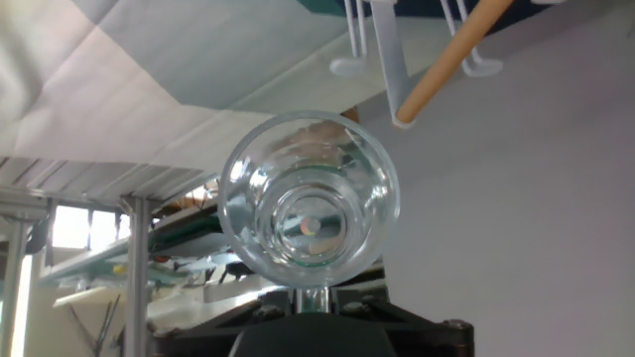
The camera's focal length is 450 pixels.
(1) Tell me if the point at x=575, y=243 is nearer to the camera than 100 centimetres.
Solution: Yep
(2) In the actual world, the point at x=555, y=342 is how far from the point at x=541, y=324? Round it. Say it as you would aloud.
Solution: Three centimetres
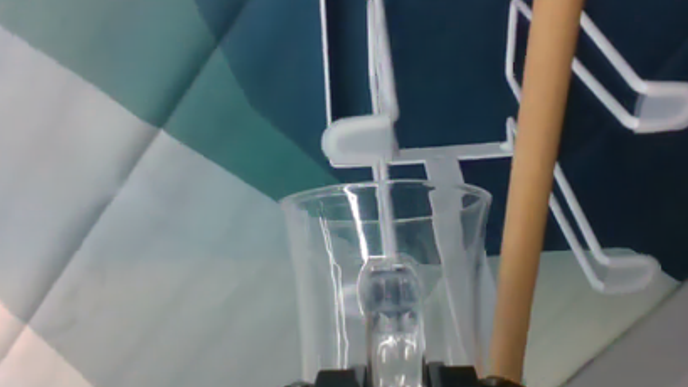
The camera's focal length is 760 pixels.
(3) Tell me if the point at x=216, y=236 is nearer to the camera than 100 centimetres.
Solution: Yep
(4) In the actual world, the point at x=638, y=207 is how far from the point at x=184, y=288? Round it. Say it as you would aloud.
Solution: Thirty-one centimetres
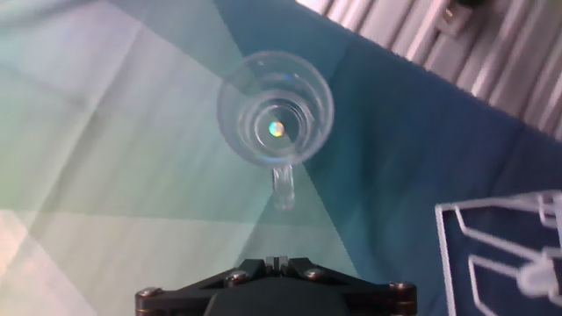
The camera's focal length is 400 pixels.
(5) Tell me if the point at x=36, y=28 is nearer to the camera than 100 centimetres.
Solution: Yep
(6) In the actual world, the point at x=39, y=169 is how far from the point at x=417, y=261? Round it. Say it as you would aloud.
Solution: Forty-two centimetres
